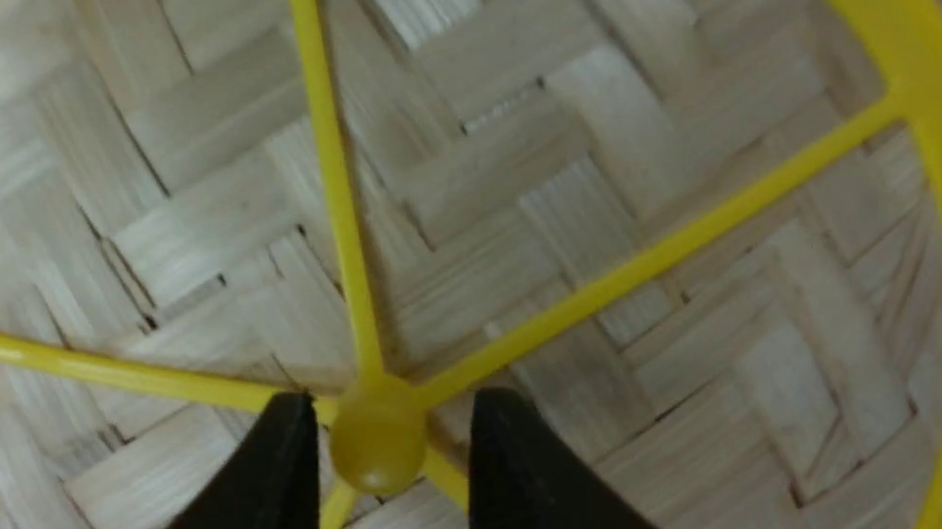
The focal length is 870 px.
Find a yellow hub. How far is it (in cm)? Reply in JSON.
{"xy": [377, 436], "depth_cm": 12.8}
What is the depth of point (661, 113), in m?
0.141
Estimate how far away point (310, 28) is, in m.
0.143
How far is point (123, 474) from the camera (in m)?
0.148
